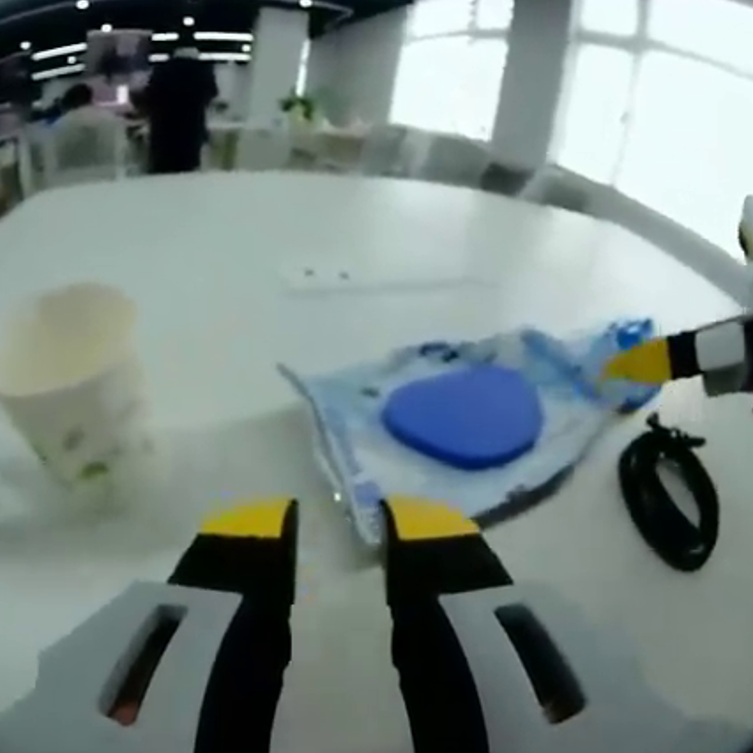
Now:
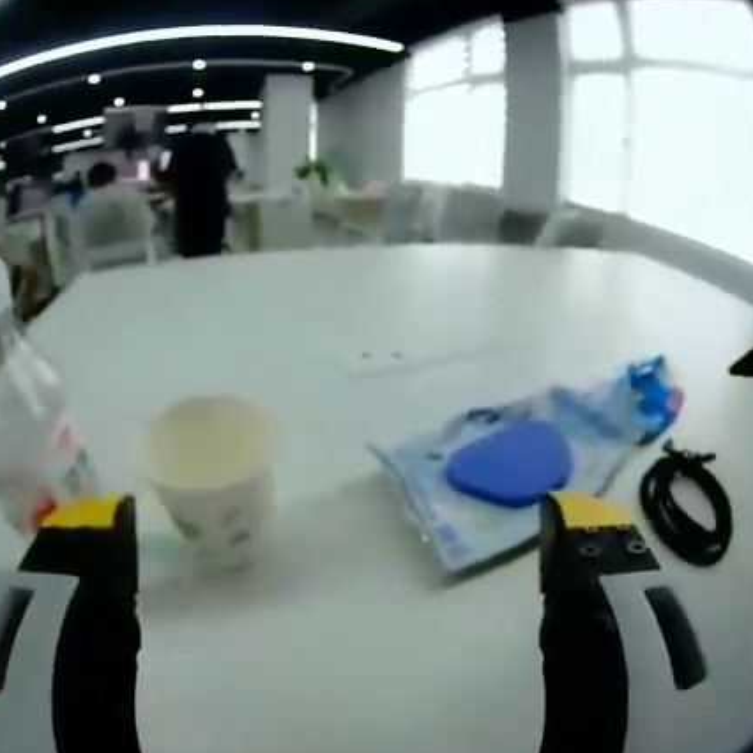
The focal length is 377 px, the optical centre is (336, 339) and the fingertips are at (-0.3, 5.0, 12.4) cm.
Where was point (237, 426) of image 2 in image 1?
[98, 320]
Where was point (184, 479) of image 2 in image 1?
[18, 384]
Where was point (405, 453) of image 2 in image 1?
[335, 384]
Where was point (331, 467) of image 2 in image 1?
[242, 395]
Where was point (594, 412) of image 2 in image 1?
[573, 365]
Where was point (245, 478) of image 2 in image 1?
[77, 383]
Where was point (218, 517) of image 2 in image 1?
[60, 437]
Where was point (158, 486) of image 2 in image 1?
out of view
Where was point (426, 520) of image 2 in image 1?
[344, 473]
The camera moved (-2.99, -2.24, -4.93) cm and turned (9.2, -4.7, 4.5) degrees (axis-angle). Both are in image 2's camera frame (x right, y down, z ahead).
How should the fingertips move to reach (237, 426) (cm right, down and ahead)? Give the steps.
In image 1: (98, 320)
Lens distortion: too large to triangulate
Depth ≈ 17.4 cm
Right of the camera ≈ -4.8 cm
Down from the camera ≈ 4.2 cm
Offset = (right, down, depth) - fingertips = (-4.8, 4.2, 17.4) - (-0.3, 5.0, 12.4) = (-4.5, -0.8, 5.0) cm
Is that point where the fingertips would close? no
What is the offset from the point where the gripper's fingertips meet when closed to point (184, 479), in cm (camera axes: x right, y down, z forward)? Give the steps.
In image 1: (18, 384)
Lens distortion: too large to triangulate
Depth ≈ 13.9 cm
Right of the camera ≈ -6.3 cm
Down from the camera ≈ 5.8 cm
Offset = (right, down, depth) - fingertips = (-6.3, 5.8, 13.9) - (-0.3, 5.0, 12.4) = (-6.0, 0.8, 1.5) cm
Is that point where the fingertips would close? no
